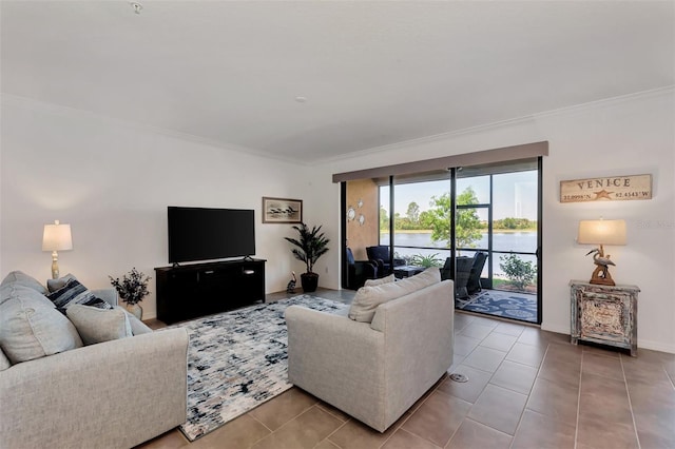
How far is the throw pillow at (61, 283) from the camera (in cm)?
299.8
